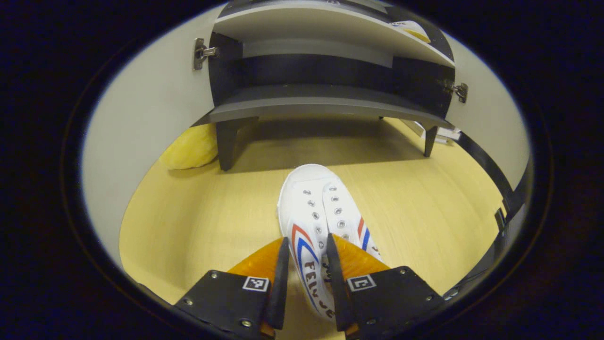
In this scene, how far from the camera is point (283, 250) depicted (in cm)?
10.9

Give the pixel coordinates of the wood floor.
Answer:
[197,227]

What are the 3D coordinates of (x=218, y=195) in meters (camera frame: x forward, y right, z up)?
(0.210, -0.133, -0.042)

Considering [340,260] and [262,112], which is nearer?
[340,260]

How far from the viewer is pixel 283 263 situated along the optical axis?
9.2cm

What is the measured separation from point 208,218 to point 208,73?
22.7 cm

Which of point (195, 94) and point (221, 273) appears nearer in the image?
point (221, 273)

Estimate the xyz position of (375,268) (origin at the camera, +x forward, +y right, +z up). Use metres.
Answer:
(0.073, 0.050, -0.074)

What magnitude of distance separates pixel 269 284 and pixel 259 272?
18 millimetres

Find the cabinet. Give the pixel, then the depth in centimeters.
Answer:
[325,101], 16.6 centimeters

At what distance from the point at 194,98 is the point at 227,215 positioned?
17.7 centimetres

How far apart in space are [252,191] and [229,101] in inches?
6.31

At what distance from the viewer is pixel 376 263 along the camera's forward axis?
0.257 ft

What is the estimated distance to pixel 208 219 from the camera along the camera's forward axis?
18.0 centimetres

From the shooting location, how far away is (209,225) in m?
0.174

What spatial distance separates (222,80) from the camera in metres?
0.176

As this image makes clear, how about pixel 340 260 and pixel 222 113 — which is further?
pixel 222 113

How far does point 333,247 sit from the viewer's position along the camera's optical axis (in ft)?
0.361

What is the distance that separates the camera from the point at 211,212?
18.8 cm
